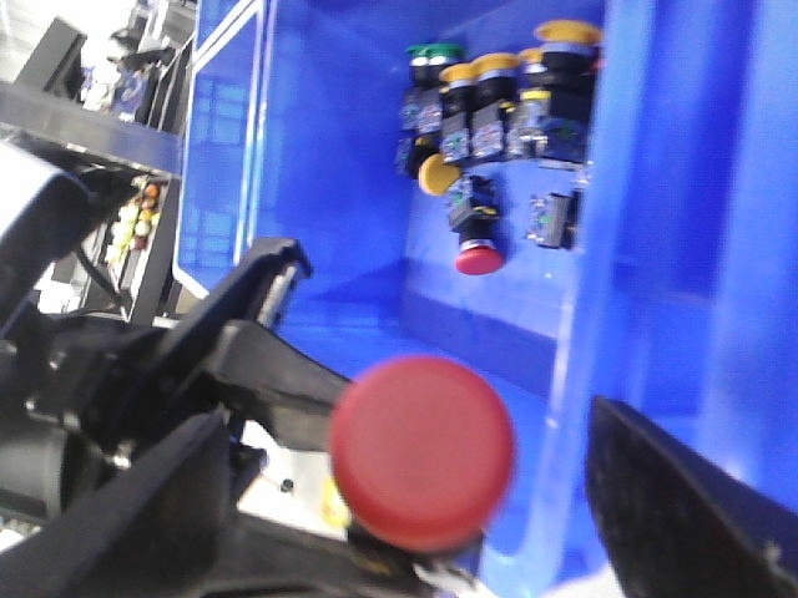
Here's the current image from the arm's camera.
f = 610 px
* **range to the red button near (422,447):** 12.0 centimetres.
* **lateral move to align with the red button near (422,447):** Right 0.3 centimetres.
